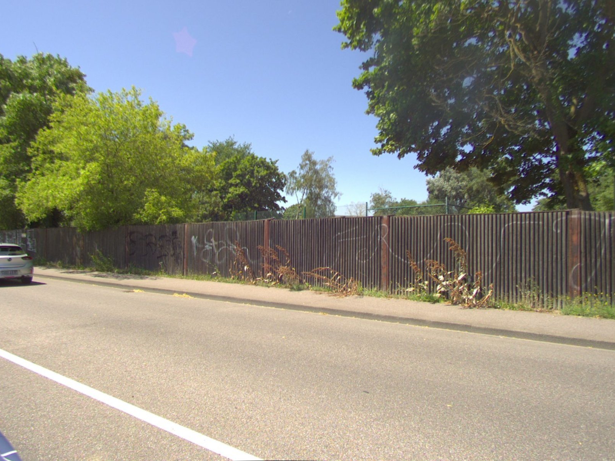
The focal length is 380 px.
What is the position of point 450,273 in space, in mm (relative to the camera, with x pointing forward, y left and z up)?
(9011, -3251, -949)

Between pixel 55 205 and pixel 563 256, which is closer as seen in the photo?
pixel 563 256

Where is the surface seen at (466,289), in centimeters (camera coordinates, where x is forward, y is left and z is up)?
(916, -365, -132)

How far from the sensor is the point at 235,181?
63.6 meters

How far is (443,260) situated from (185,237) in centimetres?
939

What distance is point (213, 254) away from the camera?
44.9ft

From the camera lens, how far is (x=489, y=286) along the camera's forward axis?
894 cm

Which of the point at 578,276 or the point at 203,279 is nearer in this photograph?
the point at 578,276

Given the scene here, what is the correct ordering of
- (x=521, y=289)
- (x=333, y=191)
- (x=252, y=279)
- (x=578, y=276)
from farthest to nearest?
1. (x=333, y=191)
2. (x=252, y=279)
3. (x=521, y=289)
4. (x=578, y=276)

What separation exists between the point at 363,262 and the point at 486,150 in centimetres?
1032

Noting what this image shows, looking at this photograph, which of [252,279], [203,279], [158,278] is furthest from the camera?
[158,278]

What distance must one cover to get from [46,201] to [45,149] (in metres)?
3.78

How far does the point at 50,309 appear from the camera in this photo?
825 centimetres

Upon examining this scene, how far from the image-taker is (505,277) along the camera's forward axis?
8.82 m

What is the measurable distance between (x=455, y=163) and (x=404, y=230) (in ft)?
27.7

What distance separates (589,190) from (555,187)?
4.21 meters

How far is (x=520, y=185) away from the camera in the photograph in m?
20.3

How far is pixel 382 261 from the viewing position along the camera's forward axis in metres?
10.3

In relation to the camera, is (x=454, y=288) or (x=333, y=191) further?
(x=333, y=191)

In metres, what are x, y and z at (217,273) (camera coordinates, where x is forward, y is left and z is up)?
(13.29, 3.18, -1.48)

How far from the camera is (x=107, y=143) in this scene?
15962 millimetres

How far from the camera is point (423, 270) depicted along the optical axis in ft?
30.4

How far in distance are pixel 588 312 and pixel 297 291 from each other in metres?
6.48
